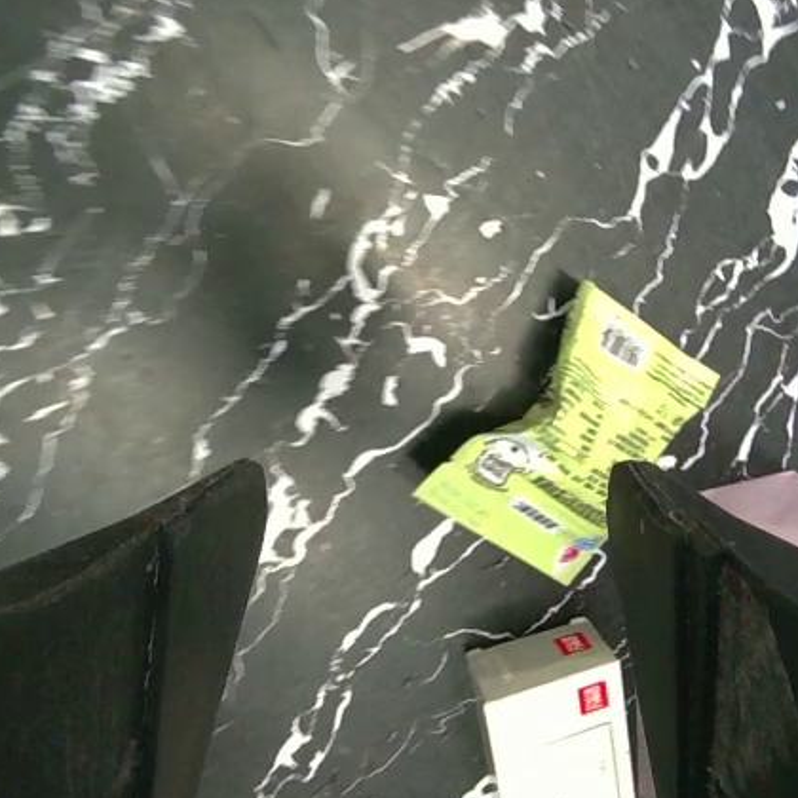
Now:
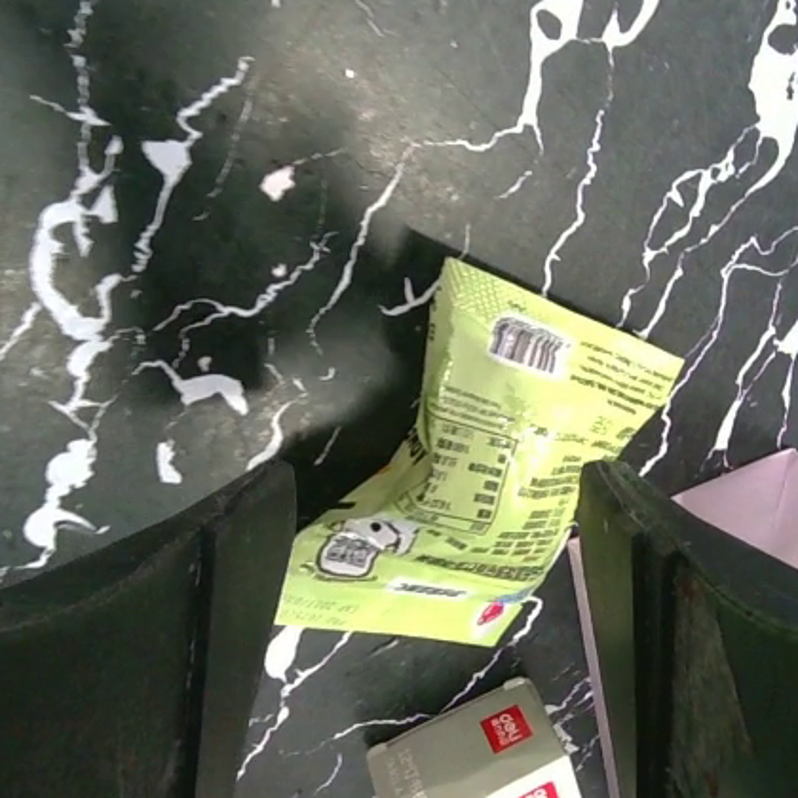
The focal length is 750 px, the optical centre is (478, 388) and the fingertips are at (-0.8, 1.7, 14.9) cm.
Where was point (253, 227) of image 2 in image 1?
[472, 251]
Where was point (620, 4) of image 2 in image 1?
[693, 156]
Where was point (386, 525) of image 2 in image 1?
[521, 448]
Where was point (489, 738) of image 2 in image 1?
[560, 647]
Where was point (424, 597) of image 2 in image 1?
[530, 522]
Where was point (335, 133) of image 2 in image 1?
[527, 205]
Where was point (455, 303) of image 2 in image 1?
[584, 307]
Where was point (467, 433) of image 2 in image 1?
[582, 390]
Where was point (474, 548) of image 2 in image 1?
[574, 476]
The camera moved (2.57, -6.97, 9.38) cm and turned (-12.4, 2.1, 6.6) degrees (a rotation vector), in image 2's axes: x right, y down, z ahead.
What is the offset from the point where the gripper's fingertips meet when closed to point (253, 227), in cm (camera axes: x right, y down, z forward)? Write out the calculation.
Same point in image 1: (472, 251)
Lens distortion: small
Without the rotation = (472, 251) rotated by (12.4, -2.1, -6.6) degrees = (417, 77)
Parallax in x = 417 - 253 = 164 px
Pixels from centre = 417 - 478 = -61 px
Depth = (focal length * move right - pixels from centre * move ahead) / parallax = (750 * 2.57 - (-61) * 9.38) / 164 = (1927.5 - (-572.18)) / 164 = 2499.68 / 164 = 15.2 cm
Right of the camera = (x - centre x) * depth / focal length = (253 - 478) * 15.2 / 750 = -4.6 cm
Down from the camera = (y - centre y) * depth / focal length = (227 - 388) * 15.2 / 750 = -3.3 cm
Offset = (right, down, depth) - fingertips = (-4.6, -3.3, 15.2) - (-0.8, 1.7, 14.9) = (-3.8, -5.0, 0.3) cm
Is that point where the fingertips would close? no
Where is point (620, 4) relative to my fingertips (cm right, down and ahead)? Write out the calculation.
Same point in image 1: (693, 156)
Lens distortion: small
Without the rotation = (693, 156) rotated by (12.4, -2.1, -6.6) degrees = (643, -59)
Parallax in y = -59 - 4 = -63 px
Pixels from centre = -59 - 388 = -447 px
Depth = (focal length * move down - pixels from centre * move ahead) / parallax = (750 * (-6.97) - (-447) * 9.38) / (-63) = (-5227.5 - (-4192.86)) / (-63) = -1034.64 / (-63) = 16.4 cm
Right of the camera = (x - centre x) * depth / focal length = (620 - 478) * 16.4 / 750 = 3.1 cm
Down from the camera = (y - centre y) * depth / focal length = (4 - 388) * 16.4 / 750 = -8.4 cm
Offset = (right, down, depth) - fingertips = (3.1, -8.4, 16.4) - (-0.8, 1.7, 14.9) = (3.9, -10.1, 1.5) cm
Is that point where the fingertips would close? no
